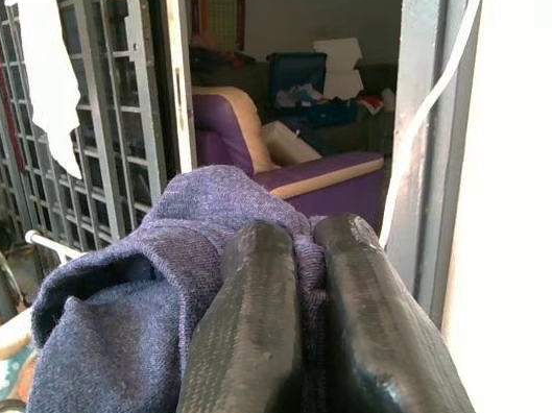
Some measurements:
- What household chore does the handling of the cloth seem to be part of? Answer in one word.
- Laundry
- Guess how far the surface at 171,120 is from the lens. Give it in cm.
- I'd say 119.6cm.
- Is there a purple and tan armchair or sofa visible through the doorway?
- Yes, a purple and tan seat can be seen through the doorway.
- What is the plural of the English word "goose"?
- The plural of "goose" is "geese".
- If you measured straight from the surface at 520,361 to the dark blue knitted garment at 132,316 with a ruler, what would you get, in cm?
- ~69.0cm
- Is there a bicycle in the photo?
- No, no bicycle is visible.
